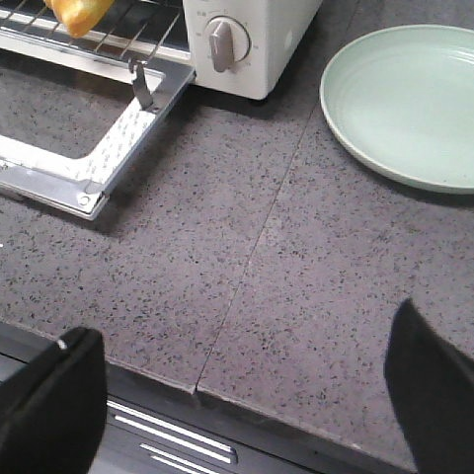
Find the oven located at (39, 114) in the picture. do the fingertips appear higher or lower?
lower
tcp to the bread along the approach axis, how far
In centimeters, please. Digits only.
29.9
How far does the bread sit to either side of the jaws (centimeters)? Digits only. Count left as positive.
+12.0
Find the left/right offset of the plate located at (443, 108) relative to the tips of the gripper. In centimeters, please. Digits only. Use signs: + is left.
-17.4
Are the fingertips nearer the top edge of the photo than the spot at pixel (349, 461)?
yes
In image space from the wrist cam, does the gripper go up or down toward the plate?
up
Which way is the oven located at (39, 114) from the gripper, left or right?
left
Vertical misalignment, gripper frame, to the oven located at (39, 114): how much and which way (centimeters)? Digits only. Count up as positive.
+1.0
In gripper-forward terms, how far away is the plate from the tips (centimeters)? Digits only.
33.0
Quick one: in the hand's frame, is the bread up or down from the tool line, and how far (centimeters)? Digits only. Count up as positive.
+8.9
